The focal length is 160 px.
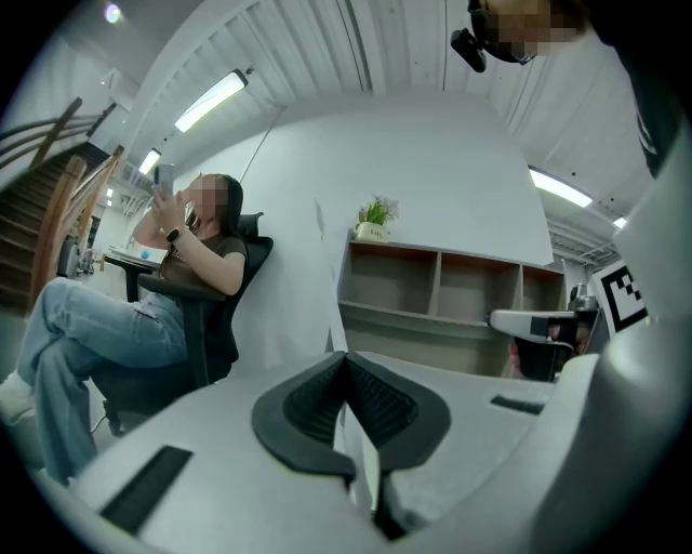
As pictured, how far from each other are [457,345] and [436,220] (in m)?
0.521

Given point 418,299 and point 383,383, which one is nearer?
point 383,383

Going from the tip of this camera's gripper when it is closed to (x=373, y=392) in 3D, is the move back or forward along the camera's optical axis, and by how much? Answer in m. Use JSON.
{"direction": "back", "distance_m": 0.034}

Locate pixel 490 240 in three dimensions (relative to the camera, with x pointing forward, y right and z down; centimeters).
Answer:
(55.7, 62.2, -14.9)

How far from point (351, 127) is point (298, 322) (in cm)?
131.2

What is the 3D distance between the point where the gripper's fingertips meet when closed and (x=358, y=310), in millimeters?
531

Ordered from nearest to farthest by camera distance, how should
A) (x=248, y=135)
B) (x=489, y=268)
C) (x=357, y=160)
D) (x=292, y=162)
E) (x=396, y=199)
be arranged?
(x=489, y=268) < (x=396, y=199) < (x=357, y=160) < (x=292, y=162) < (x=248, y=135)

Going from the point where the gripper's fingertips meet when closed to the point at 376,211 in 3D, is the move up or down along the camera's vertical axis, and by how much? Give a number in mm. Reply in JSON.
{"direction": "up", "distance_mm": 282}

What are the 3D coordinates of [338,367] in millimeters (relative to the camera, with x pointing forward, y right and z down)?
(96, -4, 59)

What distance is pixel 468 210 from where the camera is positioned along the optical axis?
0.608 meters

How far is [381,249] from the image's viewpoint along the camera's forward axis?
1.888 ft

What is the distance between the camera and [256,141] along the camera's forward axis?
1.207m

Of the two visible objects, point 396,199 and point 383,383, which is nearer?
point 383,383

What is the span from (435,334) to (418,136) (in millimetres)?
1101

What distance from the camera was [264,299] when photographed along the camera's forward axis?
76.4 centimetres

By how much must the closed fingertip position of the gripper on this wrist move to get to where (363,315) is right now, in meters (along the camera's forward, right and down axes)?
(0.514, 0.064, 0.103)

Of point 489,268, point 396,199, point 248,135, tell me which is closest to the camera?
point 489,268

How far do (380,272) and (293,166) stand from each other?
0.921m

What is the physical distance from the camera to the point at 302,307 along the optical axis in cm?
70.6

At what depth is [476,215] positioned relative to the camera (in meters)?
0.594

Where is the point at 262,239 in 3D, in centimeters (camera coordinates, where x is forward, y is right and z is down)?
(75.0, -41.3, -17.8)

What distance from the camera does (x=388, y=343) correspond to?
1.904 feet

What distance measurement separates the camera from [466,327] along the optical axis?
0.509 m

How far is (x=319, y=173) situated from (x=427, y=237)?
2.318 ft

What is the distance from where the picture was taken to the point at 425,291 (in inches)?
23.18

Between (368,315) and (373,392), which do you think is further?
(368,315)

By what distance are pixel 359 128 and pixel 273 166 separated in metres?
0.674
